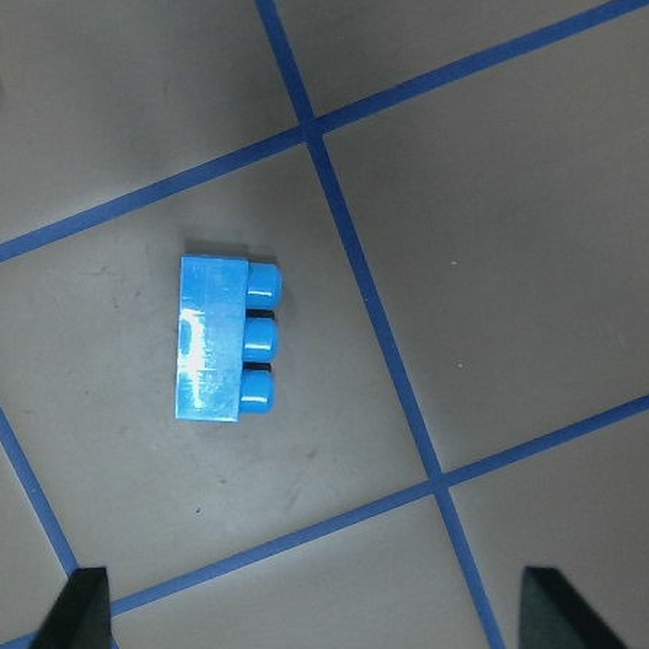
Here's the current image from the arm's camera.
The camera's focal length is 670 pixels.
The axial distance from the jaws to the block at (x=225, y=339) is 226 mm.
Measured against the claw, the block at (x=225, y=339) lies left.
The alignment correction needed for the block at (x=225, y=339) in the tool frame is 37 mm left and 32 mm up.
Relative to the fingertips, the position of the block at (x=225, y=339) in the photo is higher.
